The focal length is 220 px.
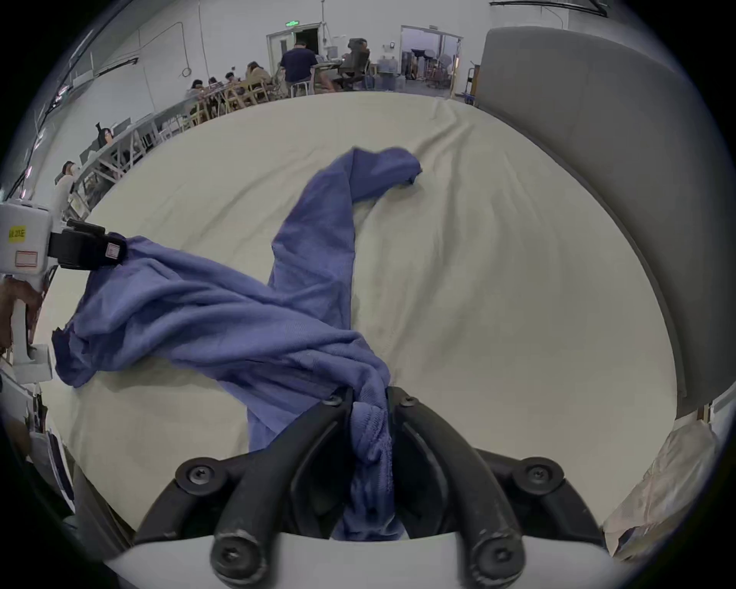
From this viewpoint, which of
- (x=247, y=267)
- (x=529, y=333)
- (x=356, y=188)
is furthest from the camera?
(x=356, y=188)

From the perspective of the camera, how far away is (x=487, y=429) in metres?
0.11

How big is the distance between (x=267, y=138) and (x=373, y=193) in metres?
0.36

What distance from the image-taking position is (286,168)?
27.1 centimetres

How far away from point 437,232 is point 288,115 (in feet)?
2.11

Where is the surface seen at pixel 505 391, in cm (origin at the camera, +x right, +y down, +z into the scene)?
(9.6, 6.7, 12.3)

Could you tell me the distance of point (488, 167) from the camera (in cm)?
29.5

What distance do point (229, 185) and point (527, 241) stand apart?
408 millimetres

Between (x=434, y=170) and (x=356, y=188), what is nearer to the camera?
(x=356, y=188)

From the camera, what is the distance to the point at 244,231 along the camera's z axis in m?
0.20

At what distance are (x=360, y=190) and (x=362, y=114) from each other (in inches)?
16.83

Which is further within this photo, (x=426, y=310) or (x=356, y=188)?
(x=356, y=188)

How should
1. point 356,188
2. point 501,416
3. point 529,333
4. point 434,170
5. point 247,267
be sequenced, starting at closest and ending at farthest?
point 501,416 < point 529,333 < point 247,267 < point 356,188 < point 434,170

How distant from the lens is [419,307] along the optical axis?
15.7 cm

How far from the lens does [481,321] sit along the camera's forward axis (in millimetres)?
151

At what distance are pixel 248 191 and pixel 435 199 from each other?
23.9 cm

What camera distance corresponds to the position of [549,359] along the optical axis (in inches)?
5.19

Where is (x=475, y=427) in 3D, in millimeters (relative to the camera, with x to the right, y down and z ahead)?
(69, 85, 112)

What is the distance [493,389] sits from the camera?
0.12m

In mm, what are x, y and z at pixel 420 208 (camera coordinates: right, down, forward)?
(57, -93, 218)

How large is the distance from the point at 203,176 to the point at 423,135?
0.44 meters

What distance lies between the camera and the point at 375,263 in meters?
0.18
